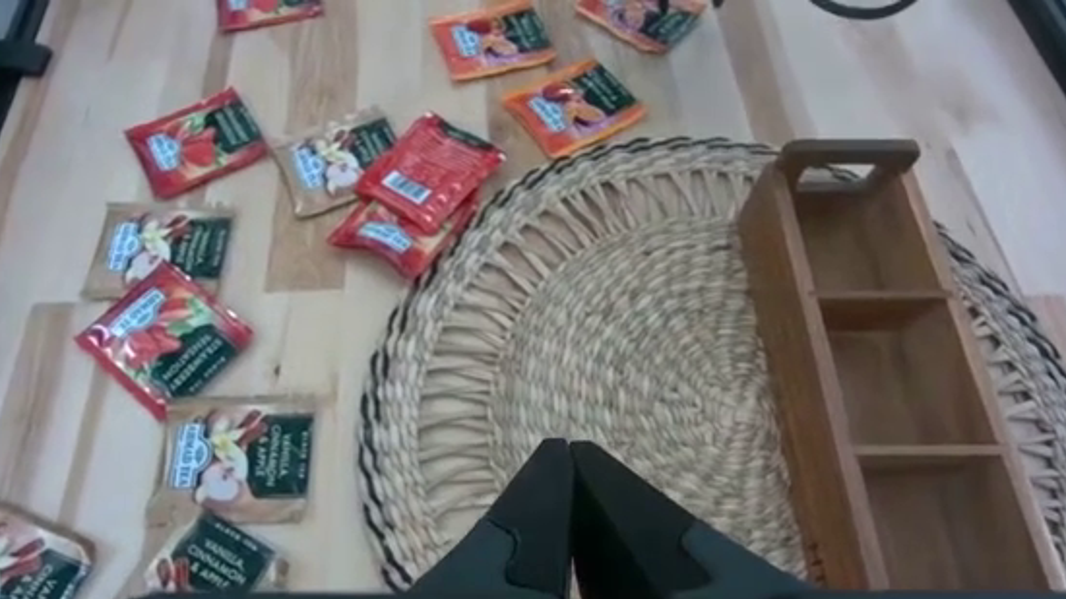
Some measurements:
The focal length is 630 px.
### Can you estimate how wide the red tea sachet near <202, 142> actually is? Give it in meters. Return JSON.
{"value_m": 0.073}

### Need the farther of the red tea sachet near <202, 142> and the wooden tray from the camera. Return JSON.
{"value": "red tea sachet"}

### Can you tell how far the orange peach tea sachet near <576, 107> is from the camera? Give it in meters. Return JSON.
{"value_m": 0.419}

